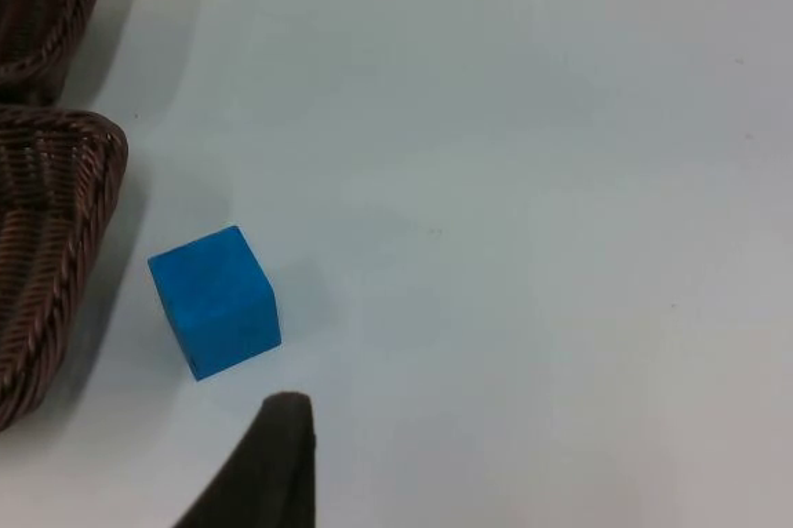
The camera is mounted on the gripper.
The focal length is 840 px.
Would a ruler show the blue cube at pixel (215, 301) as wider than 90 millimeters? No
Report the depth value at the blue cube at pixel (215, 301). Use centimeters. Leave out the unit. 40.6
